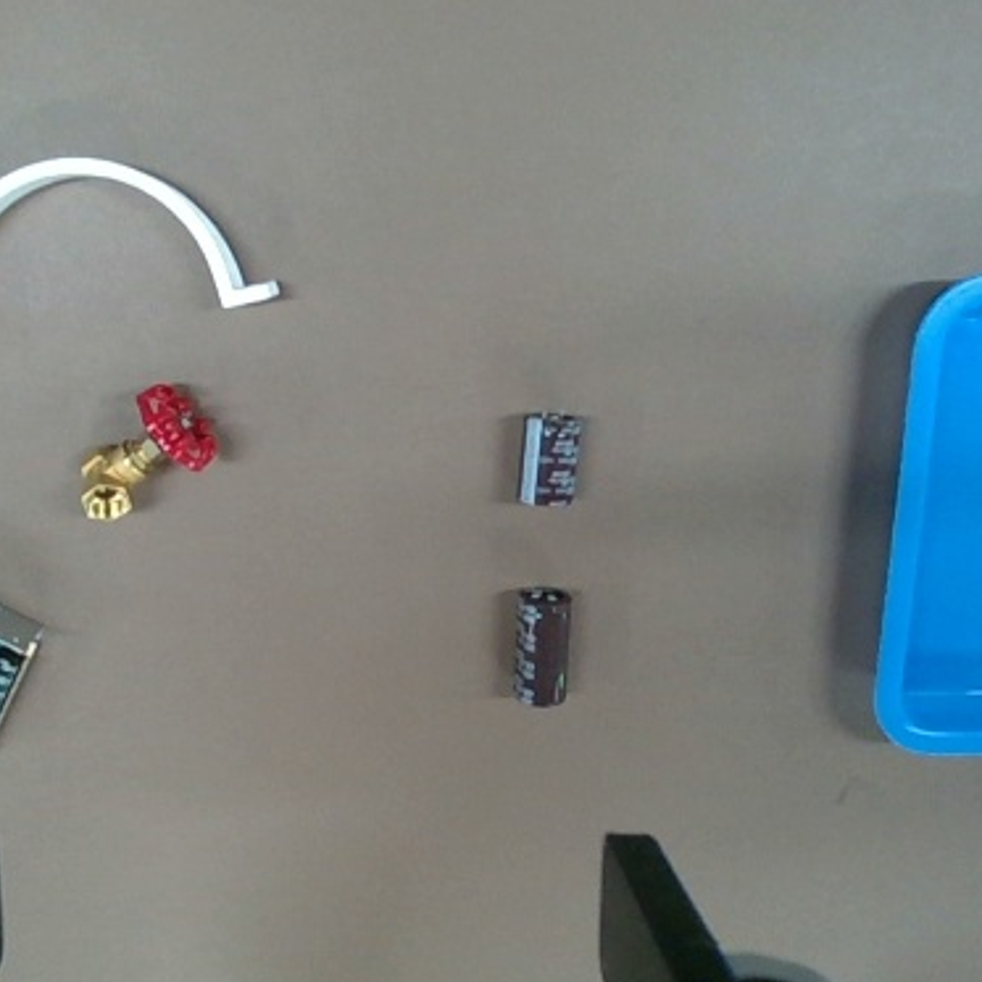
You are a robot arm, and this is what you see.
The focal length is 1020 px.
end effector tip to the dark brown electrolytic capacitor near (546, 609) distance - 16.0 inches.
